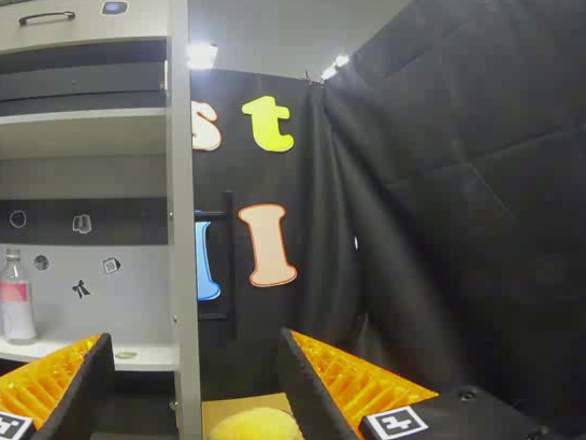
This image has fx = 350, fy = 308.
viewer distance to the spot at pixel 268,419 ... 613 mm
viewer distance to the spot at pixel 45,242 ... 648 mm
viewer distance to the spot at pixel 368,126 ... 1141 mm
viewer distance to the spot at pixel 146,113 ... 509 mm
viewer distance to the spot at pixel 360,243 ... 1186 mm
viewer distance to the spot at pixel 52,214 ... 656 mm
